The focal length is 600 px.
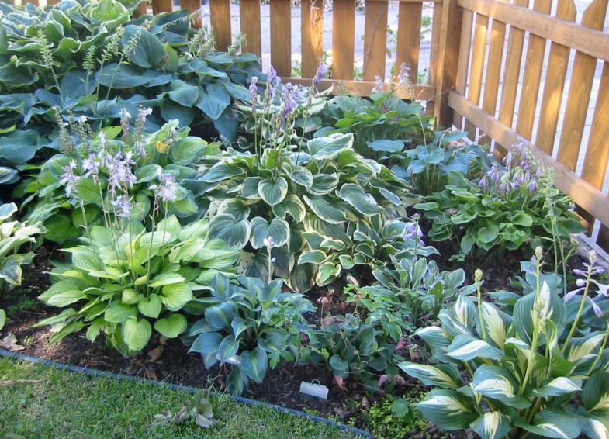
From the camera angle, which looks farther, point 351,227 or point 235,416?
point 351,227

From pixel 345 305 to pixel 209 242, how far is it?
2.61 feet

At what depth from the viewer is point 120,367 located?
8.95ft

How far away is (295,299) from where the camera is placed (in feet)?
8.47

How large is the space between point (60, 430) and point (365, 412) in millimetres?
1206

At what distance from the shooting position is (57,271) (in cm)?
300

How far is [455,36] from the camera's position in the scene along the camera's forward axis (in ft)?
16.6

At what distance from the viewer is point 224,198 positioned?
3423 millimetres

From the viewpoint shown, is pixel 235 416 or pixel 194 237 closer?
pixel 235 416

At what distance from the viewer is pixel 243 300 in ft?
8.87

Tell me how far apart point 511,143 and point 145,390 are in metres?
2.95

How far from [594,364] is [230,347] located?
4.53 ft

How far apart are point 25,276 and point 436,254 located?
94.2 inches

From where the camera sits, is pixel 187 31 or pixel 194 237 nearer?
pixel 194 237

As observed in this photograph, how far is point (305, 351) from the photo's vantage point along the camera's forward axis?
2572 millimetres

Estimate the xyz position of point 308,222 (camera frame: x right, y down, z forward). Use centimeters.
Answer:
(2, 2, 336)

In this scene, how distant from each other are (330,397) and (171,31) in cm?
365

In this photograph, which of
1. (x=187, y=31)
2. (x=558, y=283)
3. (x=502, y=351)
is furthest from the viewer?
(x=187, y=31)

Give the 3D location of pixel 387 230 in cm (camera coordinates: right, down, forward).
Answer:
(46, 6, 334)

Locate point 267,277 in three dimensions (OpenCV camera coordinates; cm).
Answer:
(-20, 31, 320)

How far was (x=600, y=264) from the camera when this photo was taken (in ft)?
11.3

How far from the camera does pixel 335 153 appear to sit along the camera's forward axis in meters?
3.45

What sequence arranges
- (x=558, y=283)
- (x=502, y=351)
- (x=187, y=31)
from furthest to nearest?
(x=187, y=31)
(x=558, y=283)
(x=502, y=351)
